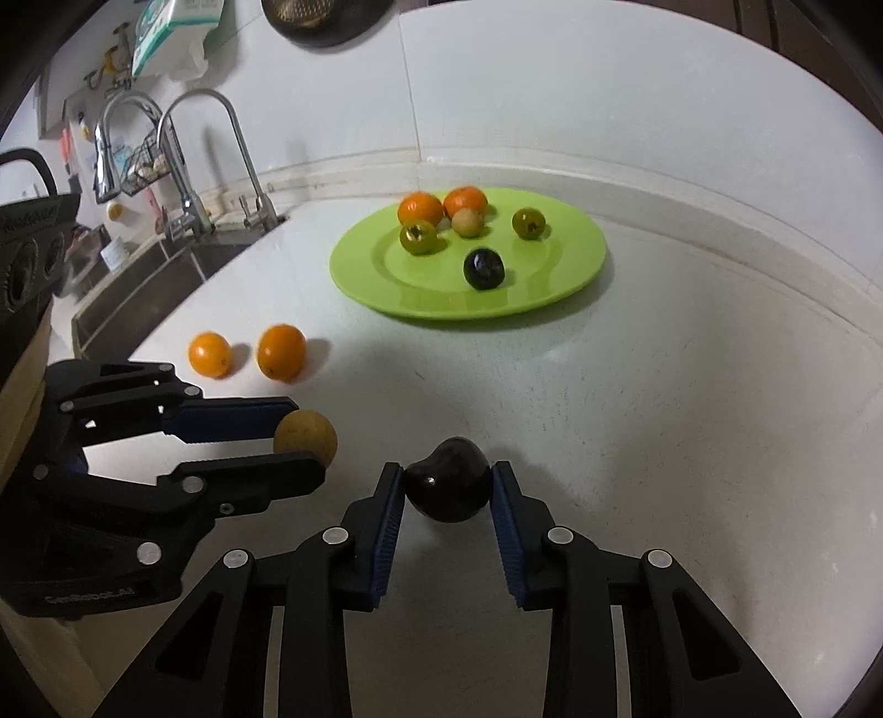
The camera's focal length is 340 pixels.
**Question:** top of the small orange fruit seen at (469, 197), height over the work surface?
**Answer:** 37 mm.

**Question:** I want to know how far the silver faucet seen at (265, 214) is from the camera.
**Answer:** 397 mm.

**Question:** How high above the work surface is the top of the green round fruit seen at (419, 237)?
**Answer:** 30 mm.

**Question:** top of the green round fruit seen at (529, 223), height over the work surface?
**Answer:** 29 mm.

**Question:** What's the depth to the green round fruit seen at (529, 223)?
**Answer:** 247 mm.

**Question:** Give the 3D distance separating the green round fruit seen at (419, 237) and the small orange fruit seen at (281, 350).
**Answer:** 136 mm.

